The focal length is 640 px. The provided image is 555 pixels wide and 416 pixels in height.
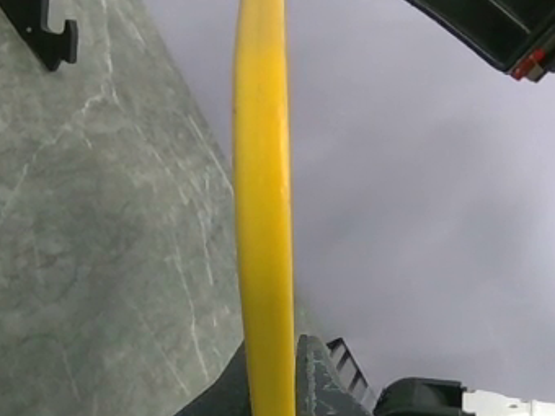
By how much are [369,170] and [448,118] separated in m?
0.106

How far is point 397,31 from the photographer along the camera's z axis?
722 millimetres

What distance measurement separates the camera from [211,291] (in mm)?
554

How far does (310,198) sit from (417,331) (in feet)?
0.678

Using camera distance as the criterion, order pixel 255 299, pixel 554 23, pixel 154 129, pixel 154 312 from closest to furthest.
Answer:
pixel 255 299
pixel 554 23
pixel 154 312
pixel 154 129

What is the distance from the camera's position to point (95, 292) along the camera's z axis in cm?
41.6

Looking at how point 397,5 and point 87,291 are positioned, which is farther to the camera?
point 397,5

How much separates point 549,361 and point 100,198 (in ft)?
1.788

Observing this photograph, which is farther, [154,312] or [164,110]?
[164,110]

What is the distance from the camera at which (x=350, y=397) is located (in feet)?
0.325

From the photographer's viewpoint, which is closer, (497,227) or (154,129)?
(154,129)

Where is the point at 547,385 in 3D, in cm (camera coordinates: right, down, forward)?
(32.9, 21.6, 74.0)

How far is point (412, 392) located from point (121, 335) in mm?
216

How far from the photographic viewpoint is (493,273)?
0.726 m

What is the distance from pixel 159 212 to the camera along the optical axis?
54.5 centimetres

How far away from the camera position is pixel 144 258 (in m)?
0.488

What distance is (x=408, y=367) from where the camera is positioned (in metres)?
0.767

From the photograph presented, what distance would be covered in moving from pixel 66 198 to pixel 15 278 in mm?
91

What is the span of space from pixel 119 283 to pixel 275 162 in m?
0.395

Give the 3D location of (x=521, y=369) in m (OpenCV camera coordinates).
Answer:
(0.292, 0.193, 0.732)

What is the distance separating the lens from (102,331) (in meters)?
0.401

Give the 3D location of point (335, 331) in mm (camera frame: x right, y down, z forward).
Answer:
(72, 155, 784)

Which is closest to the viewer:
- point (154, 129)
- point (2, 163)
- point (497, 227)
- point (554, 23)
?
point (554, 23)
